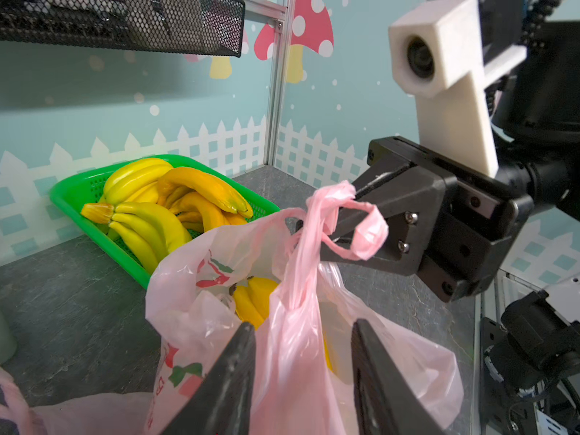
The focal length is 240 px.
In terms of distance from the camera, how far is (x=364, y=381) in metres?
0.081

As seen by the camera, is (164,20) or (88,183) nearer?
(164,20)

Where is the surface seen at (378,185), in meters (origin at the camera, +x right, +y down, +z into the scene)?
(0.053, -0.018, 0.141)

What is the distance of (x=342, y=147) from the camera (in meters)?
0.759

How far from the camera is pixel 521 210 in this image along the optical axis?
11.0 centimetres

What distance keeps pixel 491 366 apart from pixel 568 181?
370 millimetres

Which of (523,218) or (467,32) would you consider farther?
(523,218)

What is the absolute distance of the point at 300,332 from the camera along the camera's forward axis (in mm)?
111

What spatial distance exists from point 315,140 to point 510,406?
2.377 ft

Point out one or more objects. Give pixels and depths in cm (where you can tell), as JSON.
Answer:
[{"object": "yellow banana", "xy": [256, 299]}, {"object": "twisted bag handle", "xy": [332, 211], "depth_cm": 12.1}]

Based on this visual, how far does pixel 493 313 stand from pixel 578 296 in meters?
0.213

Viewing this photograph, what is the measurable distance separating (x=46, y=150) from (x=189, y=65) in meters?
0.322

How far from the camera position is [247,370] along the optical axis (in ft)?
0.288

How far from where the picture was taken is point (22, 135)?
16.18 inches

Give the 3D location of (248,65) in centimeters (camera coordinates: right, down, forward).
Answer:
(-11.9, -41.5, 70.1)

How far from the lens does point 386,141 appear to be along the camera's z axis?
17.0 cm

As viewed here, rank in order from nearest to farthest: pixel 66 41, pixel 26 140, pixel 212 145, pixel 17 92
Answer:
pixel 66 41 → pixel 17 92 → pixel 26 140 → pixel 212 145

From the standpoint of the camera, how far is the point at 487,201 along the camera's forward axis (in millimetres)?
119
